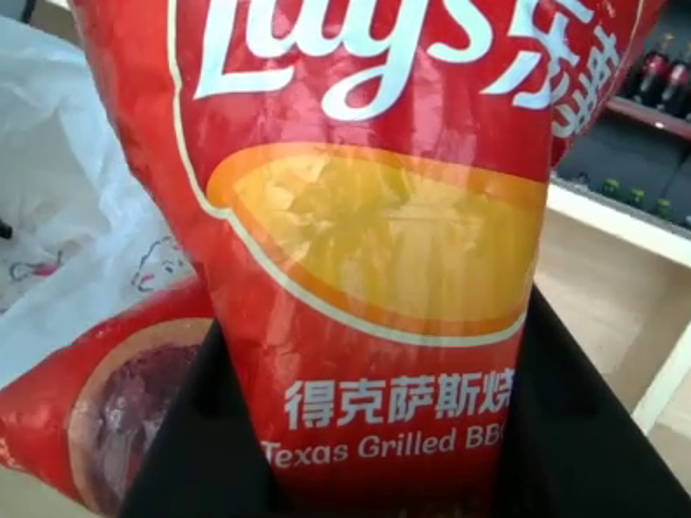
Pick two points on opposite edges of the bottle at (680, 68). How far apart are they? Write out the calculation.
True size ≈ 25.7 cm
Edge pixels: (668, 112), (688, 44)
Apparent size = √((688 - 668)² + (112 - 44)²) = 71 px
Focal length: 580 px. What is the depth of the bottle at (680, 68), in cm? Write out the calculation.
Distance from the camera = focal length · true size / apparent size = 580 · 25.7 / 71 = 209.9 cm
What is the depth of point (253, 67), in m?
0.066
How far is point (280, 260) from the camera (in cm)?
6.8
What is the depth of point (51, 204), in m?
0.449
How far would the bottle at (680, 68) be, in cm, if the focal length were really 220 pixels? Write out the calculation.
Distance from the camera = focal length · true size / apparent size = 220 · 25.7 / 71 = 79.6 cm
